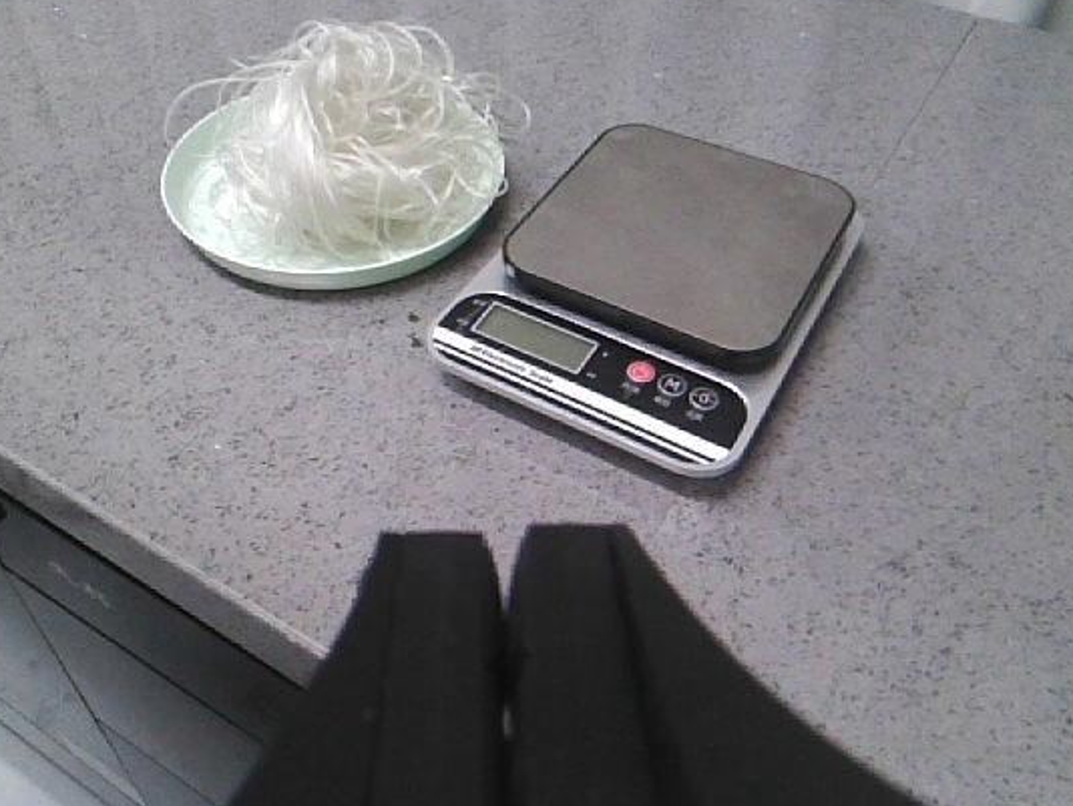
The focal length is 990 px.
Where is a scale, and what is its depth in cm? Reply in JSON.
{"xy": [646, 308], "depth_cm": 43.4}
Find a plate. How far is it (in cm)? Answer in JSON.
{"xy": [191, 171], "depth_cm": 54.8}
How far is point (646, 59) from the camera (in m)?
0.66
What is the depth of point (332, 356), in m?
0.46
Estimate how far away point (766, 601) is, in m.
0.37
